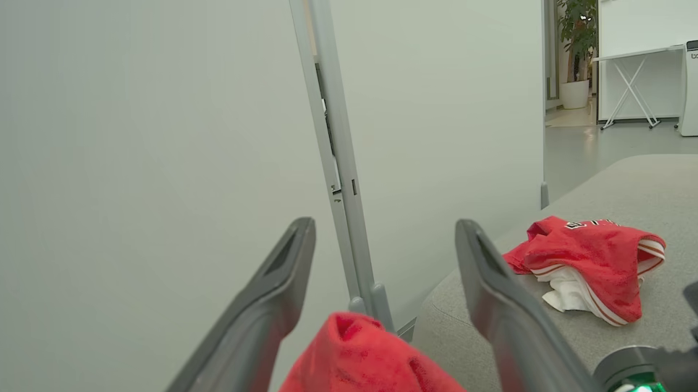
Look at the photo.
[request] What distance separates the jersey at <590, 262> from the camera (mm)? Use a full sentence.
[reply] In this image, the depth of the jersey at <590, 262> is roughly 438 mm.
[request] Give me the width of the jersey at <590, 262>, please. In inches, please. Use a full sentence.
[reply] The jersey at <590, 262> measures 5 in across.
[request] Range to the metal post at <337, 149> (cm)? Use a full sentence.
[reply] Relative to the camera, the metal post at <337, 149> sits at a depth of 73 cm.
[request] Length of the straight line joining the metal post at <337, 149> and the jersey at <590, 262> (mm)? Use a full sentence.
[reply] The metal post at <337, 149> and the jersey at <590, 262> are 492 mm apart.
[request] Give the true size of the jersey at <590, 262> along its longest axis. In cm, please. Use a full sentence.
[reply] The maximum extent of the jersey at <590, 262> is roughly 18 cm.
